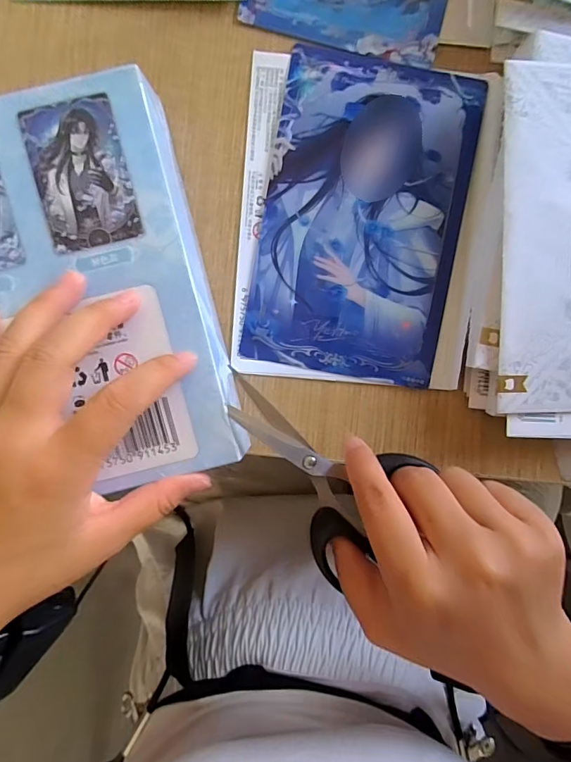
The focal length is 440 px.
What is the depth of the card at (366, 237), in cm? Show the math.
Endpoints: (364, 55), (364, 384)
Physical size ≈ 18.3 cm
Apparent size = 384 − 55 = 329 px
Depth = focal length × physical size ÷ apparent size = 440 × 18.3 ÷ 329 = 24.5 cm
